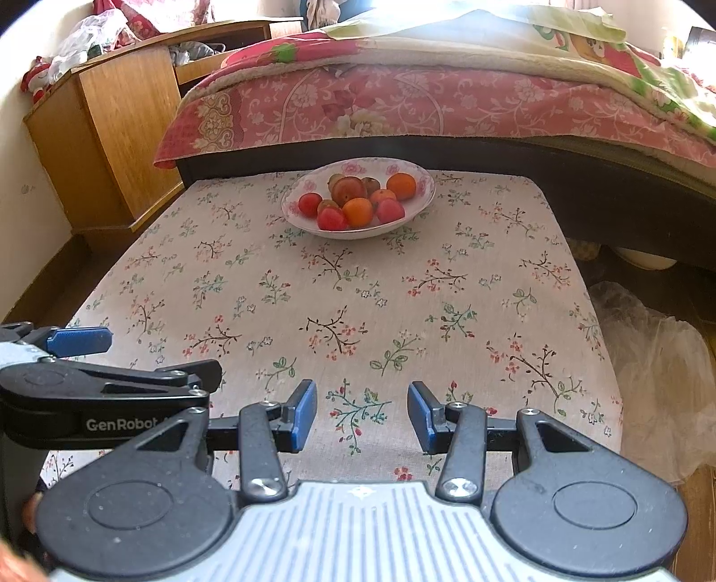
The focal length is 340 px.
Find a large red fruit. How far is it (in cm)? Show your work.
Pixel: (331, 219)
Edge pixels: (317, 219), (346, 219)
Apparent size = 346 − 317 = 29 px
Actual size ≈ 3.1 cm
Distance = focal length × actual size / apparent size = 340 × 3.1 / 29 = 36.3 cm
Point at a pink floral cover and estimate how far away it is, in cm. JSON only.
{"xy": [347, 100], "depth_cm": 41.5}
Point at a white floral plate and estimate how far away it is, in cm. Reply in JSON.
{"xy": [379, 168], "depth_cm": 42.5}
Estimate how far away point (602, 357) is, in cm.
22.8
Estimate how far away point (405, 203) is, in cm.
37.8
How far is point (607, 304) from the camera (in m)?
0.506
